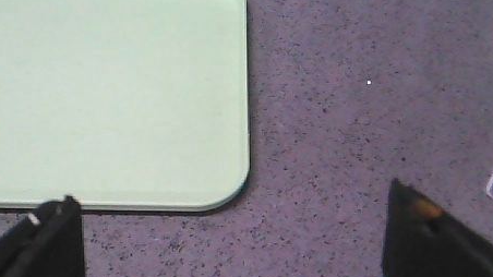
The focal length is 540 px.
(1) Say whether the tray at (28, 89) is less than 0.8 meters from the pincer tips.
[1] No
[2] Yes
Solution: [2]
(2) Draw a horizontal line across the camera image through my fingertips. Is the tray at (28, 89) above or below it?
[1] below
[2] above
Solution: [2]
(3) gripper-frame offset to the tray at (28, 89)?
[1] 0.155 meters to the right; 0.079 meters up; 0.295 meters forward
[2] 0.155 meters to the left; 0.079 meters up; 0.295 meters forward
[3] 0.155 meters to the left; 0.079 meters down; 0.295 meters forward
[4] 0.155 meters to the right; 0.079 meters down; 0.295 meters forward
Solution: [3]
